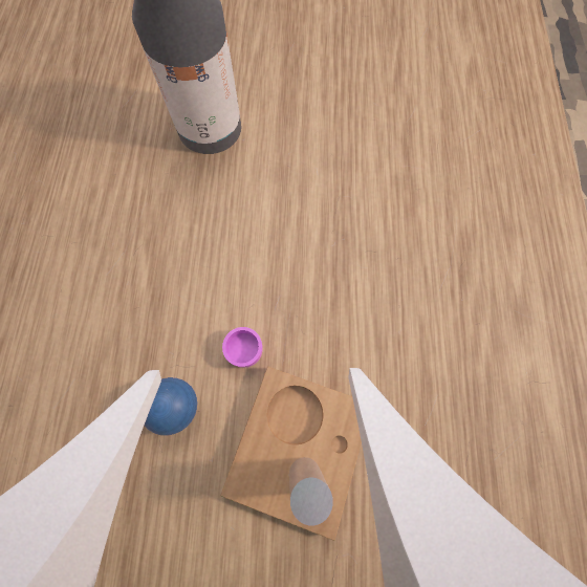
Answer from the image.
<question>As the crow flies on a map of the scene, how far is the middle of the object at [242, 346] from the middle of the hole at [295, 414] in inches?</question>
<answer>2.5</answer>
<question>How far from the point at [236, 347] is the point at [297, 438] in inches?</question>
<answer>3.3</answer>
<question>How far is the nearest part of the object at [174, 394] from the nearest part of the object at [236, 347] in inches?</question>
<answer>1.2</answer>
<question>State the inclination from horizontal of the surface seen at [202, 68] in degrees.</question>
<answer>90</answer>
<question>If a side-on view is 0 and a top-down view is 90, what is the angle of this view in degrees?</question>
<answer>73</answer>
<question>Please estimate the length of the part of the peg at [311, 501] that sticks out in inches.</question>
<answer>2.7</answer>
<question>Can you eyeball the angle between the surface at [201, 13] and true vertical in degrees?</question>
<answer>31</answer>
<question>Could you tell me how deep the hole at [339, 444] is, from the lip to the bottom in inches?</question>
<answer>0.2</answer>
